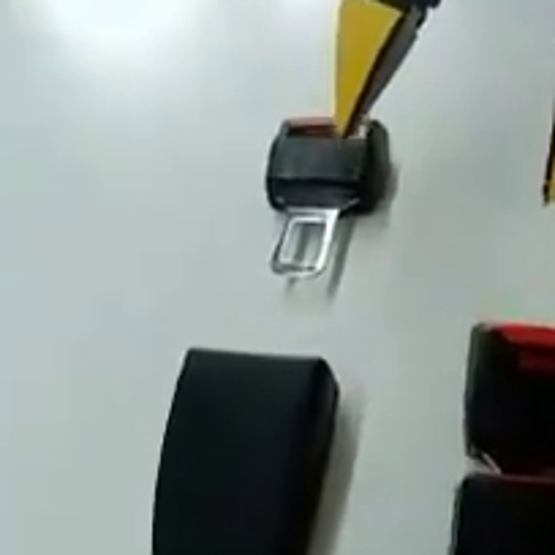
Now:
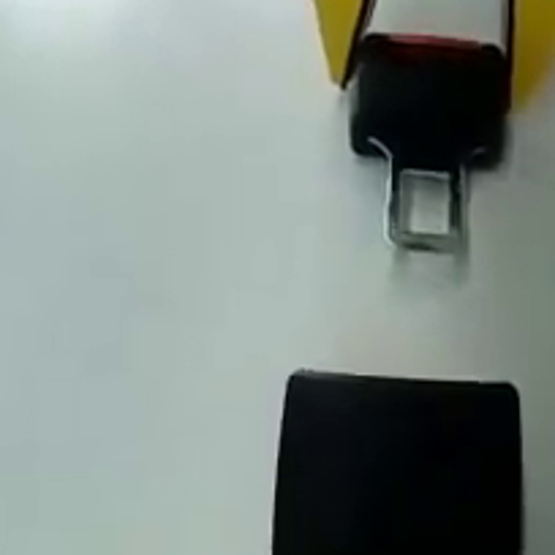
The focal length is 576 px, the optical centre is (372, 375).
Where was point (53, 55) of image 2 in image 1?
[95, 122]
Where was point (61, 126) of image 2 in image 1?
[95, 178]
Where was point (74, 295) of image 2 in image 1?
[89, 295]
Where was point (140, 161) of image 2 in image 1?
[144, 207]
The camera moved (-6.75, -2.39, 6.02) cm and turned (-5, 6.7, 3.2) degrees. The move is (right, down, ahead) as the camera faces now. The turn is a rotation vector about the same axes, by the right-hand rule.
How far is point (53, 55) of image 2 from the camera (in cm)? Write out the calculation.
In image 1: (95, 122)
Lens distortion: too large to triangulate
Depth ≈ 20.7 cm
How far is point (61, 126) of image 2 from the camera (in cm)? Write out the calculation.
In image 1: (95, 178)
Lens distortion: too large to triangulate
Depth ≈ 18.7 cm
